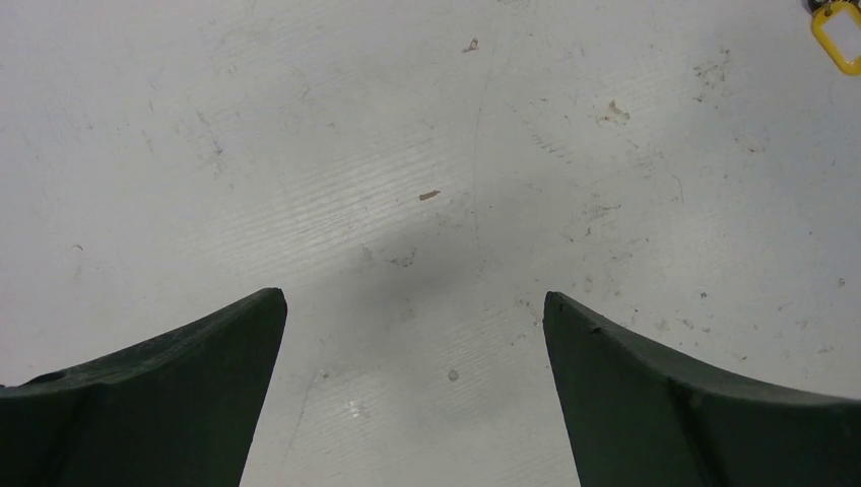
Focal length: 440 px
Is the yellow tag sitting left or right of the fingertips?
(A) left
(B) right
(B) right
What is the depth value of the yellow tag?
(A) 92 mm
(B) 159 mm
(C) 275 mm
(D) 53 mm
(C) 275 mm
